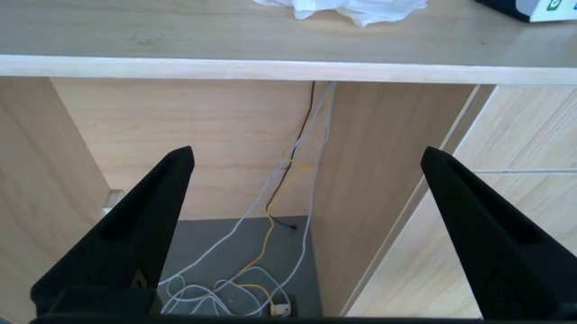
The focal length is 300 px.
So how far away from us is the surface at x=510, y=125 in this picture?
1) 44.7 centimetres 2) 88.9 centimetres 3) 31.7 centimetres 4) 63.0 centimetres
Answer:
3
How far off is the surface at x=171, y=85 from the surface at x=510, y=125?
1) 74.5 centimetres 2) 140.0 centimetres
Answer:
1
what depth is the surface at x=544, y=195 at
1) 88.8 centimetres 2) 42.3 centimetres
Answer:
2
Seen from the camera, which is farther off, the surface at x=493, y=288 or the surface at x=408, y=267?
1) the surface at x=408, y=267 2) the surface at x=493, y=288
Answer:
1
